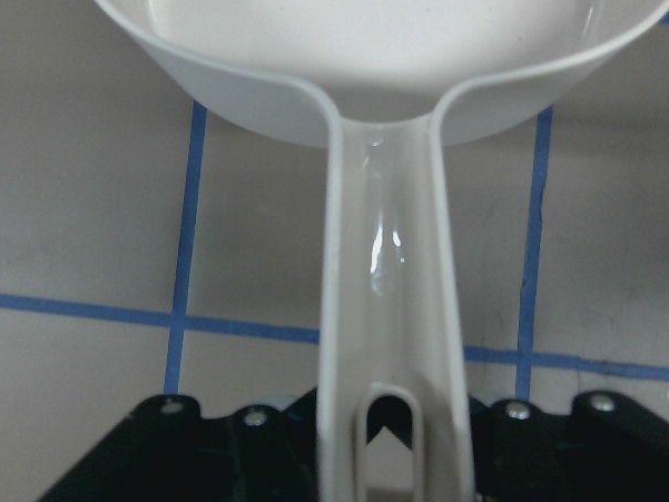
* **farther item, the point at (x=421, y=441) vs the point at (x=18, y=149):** point at (x=18, y=149)
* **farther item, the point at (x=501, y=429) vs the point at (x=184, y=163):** point at (x=184, y=163)
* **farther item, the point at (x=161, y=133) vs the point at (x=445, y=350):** point at (x=161, y=133)
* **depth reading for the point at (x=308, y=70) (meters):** 0.203
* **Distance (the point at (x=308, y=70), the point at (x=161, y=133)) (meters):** 0.218
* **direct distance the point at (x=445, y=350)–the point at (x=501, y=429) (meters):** 0.024
